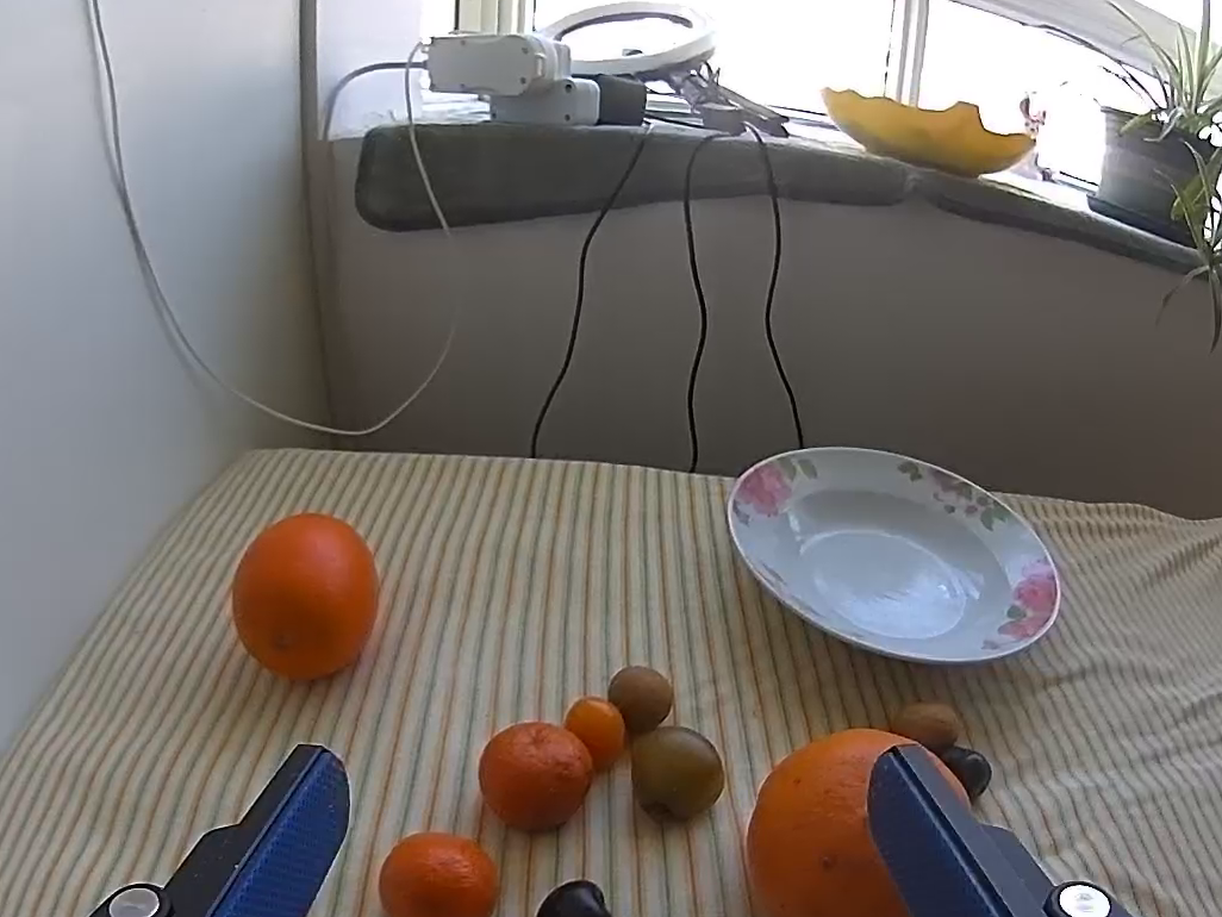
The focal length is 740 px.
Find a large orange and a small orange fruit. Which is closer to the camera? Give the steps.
Large orange: at (307, 574), depth: about 27.4 cm
Small orange fruit: at (532, 773), depth: about 23.7 cm
Comparison: 23.7 < 27.4
Answer: small orange fruit
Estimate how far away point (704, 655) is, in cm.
32.6
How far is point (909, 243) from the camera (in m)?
0.500
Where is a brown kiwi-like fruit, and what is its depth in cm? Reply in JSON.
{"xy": [644, 698], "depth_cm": 28.2}
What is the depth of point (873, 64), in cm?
102.9
